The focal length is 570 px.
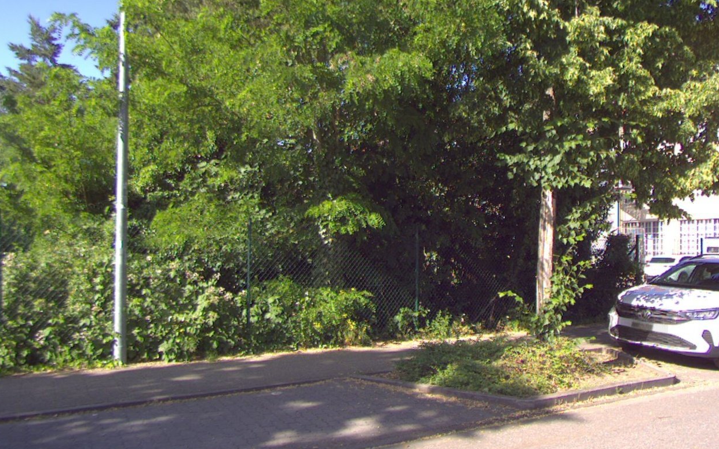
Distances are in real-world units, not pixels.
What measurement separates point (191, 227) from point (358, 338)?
296 centimetres

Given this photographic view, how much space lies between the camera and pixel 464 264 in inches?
619

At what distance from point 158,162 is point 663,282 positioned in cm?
930

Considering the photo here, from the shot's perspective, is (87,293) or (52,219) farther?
(52,219)

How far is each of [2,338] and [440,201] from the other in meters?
7.38

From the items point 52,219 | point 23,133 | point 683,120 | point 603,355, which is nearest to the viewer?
point 683,120

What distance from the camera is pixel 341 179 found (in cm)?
935

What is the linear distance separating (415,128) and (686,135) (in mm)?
3816

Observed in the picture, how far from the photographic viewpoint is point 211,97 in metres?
8.20

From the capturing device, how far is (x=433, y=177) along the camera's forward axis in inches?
463

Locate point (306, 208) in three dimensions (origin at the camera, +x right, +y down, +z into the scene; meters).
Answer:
(-0.79, -0.24, 8.60)

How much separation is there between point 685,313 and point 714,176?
1.80m

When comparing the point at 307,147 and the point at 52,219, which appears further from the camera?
the point at 307,147

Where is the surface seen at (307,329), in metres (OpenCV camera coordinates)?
(-0.80, 1.53, 8.64)

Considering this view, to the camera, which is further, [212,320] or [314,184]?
[314,184]

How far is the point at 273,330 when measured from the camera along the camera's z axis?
27.8 feet

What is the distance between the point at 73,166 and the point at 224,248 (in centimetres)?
491

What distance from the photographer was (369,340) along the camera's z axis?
28.7ft

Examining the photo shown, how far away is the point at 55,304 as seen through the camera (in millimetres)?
7801

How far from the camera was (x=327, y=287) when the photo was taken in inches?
353

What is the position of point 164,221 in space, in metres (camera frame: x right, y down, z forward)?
(-2.93, -0.04, 8.62)

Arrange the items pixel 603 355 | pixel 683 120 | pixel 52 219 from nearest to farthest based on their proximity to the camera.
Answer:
pixel 683 120 → pixel 603 355 → pixel 52 219

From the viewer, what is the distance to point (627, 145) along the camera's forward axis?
7846 mm
